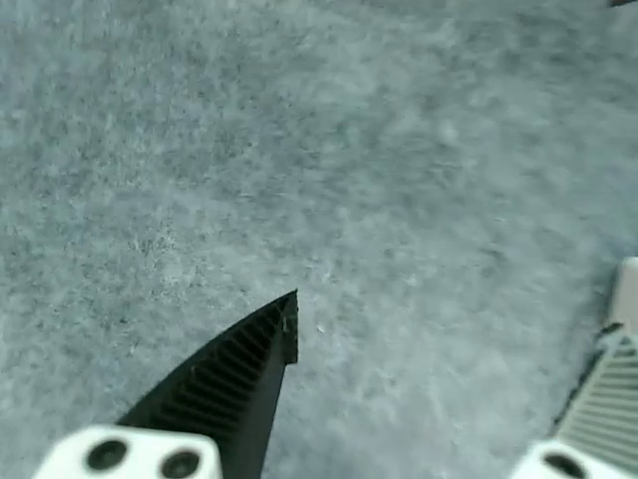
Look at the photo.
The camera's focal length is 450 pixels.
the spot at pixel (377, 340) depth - 0.16 m.
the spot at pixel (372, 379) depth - 0.16 m.
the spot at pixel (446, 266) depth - 0.16 m.
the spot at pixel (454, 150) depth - 0.16 m.
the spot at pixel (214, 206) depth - 0.17 m.
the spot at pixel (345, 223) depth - 0.16 m.
